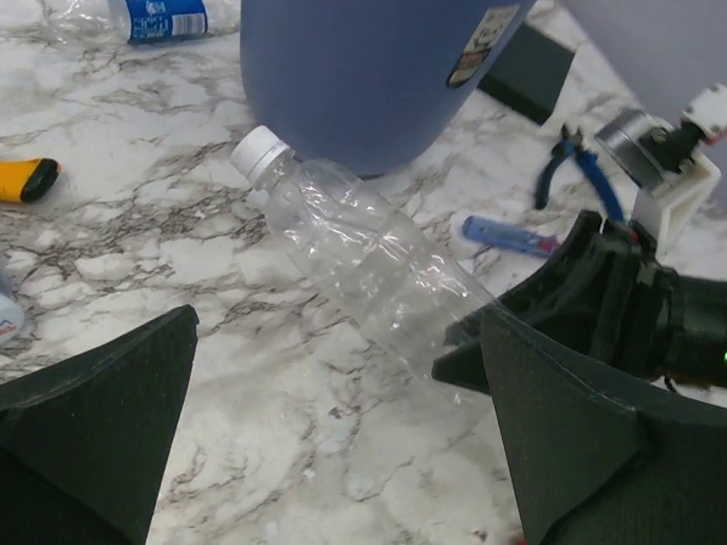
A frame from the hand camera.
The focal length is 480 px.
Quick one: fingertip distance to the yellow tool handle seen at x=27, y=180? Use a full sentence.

From the end effector fingertips to the yellow tool handle seen at x=27, y=180 it is 31.8 centimetres.

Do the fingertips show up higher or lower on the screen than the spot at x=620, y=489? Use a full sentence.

The fingertips are higher in the image.

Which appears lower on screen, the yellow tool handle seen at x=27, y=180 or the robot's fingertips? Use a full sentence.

In the camera image, the robot's fingertips appear lower than the yellow tool handle seen at x=27, y=180.

